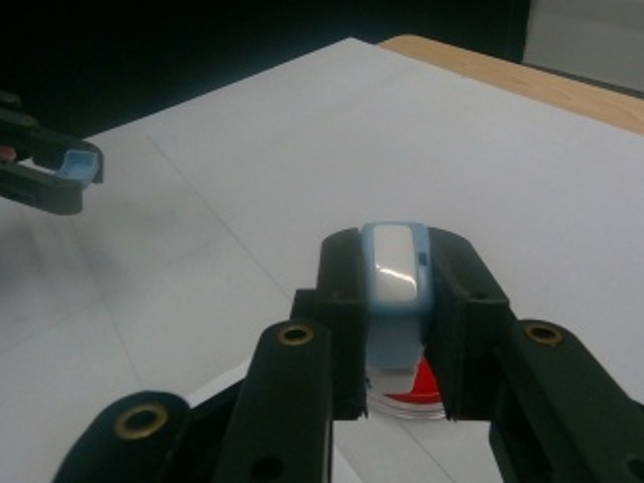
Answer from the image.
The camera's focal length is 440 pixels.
The distance from the camera to the point at <292, 246> comes out to 30.0 centimetres.
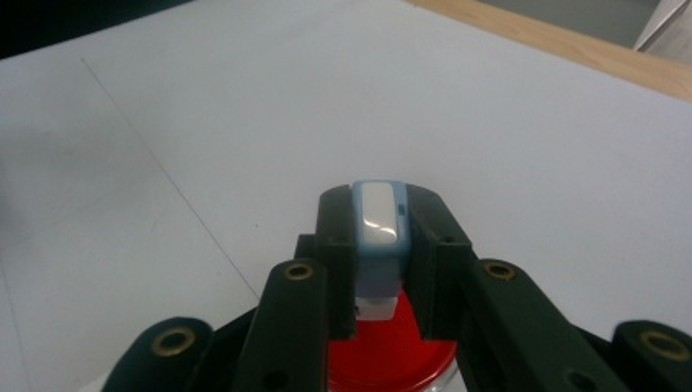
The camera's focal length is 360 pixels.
The distance from the camera to the stamp located at <379, 245> comes out to 8.6 centimetres.
